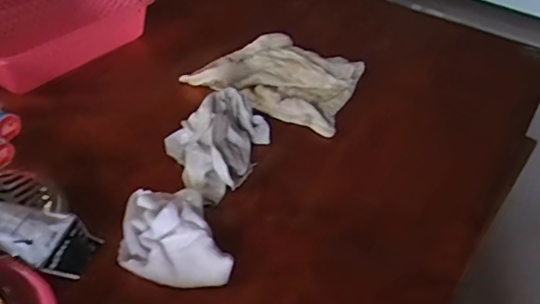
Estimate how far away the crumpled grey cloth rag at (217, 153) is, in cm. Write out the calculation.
Endpoints: (186, 188), (259, 114)
True span: about 13.3 cm
Span in pixels = sqrt((259 - 186)^2 + (188 - 114)^2) = 104 px
Focal length: about 510 px
Depth = focal length * true span / span in pixels = 510 * 13.3 / 104 = 65.2 cm
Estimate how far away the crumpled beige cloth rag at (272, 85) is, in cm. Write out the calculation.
Endpoints: (180, 76), (335, 134)
True span: about 26.7 cm
Span in pixels = sqrt((335 - 180)^2 + (134 - 76)^2) = 165 px
Depth = focal length * true span / span in pixels = 510 * 26.7 / 165 = 82.5 cm
